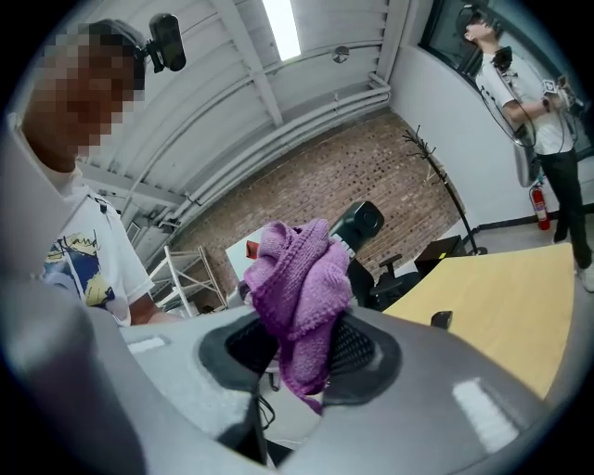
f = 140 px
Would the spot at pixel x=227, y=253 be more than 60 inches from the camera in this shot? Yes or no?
no

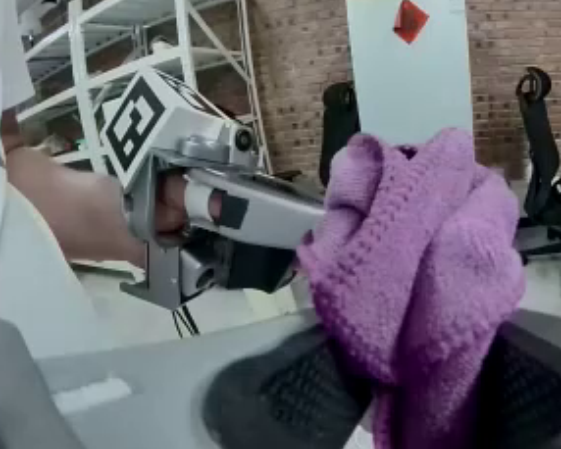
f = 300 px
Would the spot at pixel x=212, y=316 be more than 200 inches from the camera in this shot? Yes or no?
no

